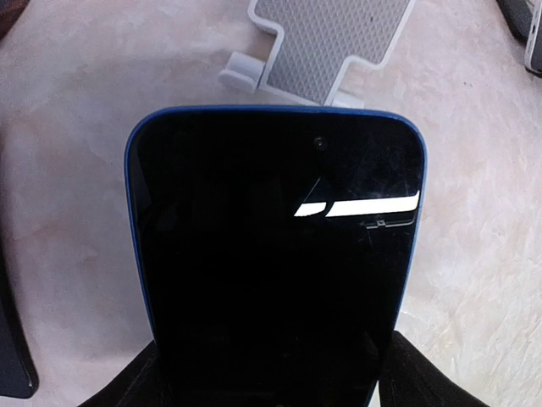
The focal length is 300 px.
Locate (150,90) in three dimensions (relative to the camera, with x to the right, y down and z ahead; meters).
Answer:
(-0.056, -0.052, 0.123)

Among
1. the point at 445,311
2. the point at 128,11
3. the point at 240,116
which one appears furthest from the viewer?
the point at 445,311

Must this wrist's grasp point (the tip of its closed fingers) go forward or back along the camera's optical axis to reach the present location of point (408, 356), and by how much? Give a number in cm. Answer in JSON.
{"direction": "back", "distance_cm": 2.2}

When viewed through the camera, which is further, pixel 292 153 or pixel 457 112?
pixel 457 112

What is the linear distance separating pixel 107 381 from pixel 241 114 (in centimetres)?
13.6

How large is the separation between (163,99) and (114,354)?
0.119m

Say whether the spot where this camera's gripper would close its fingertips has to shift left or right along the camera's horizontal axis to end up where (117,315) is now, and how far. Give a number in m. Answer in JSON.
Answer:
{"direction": "left", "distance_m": 0.070}

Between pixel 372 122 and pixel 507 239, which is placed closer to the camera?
pixel 372 122

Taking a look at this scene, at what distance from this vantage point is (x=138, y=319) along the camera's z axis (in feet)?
0.383

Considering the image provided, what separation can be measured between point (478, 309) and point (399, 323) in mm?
69

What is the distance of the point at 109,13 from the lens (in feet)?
0.393

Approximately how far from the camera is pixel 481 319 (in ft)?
0.513

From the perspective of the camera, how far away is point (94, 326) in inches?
4.41

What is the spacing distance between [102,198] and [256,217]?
0.086 m

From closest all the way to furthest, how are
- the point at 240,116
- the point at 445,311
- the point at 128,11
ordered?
the point at 240,116 → the point at 128,11 → the point at 445,311

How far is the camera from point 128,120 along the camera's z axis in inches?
4.75

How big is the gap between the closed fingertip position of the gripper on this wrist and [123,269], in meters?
0.073

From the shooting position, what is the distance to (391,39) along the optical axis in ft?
0.363

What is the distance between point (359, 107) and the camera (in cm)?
14.2

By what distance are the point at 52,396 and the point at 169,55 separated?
0.184 m

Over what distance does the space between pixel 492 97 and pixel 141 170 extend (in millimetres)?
231

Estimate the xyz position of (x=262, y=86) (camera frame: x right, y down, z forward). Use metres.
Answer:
(-0.004, -0.053, 0.127)

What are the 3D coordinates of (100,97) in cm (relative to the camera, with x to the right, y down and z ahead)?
(-8.0, -5.0, 11.8)

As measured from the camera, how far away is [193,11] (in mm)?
129

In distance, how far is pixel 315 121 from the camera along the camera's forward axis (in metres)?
0.062

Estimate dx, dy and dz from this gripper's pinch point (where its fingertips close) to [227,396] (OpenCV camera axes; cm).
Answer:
(-1.6, 1.1, -1.2)

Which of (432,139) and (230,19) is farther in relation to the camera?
(432,139)
